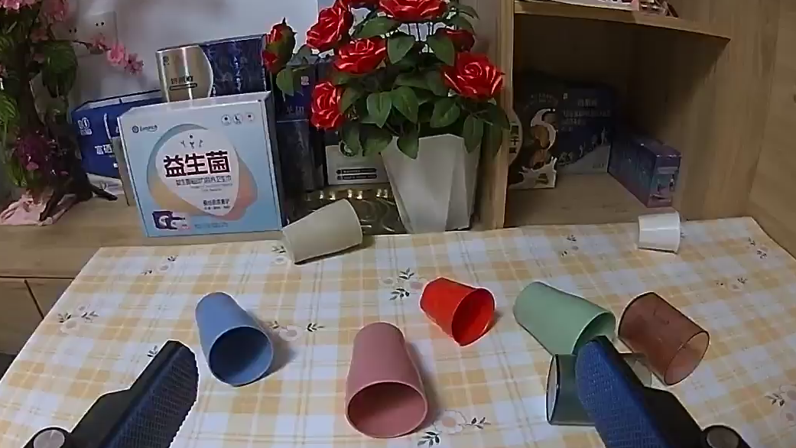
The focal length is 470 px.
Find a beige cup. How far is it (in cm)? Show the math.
Location: (333, 228)
Endpoints: (285, 246), (359, 218)
Span in the image = sqrt((359 - 285)**2 + (246 - 218)**2) = 79 px
True span ~ 11.1 cm
Depth = focal length * true span / span in the image = 470 * 11.1 / 79 = 66.0 cm
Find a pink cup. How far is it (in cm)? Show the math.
Location: (376, 373)
Endpoints: (346, 380), (421, 380)
Span in the image = 421 - 346 = 75 px
True span ~ 6.4 cm
Depth = focal length * true span / span in the image = 470 * 6.4 / 75 = 40.1 cm
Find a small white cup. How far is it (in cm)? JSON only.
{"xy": [656, 232], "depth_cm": 62.4}
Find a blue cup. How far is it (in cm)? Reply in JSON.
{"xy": [235, 345], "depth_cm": 48.0}
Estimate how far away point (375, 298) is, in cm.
58.4
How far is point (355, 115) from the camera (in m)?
0.624
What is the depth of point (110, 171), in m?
0.951
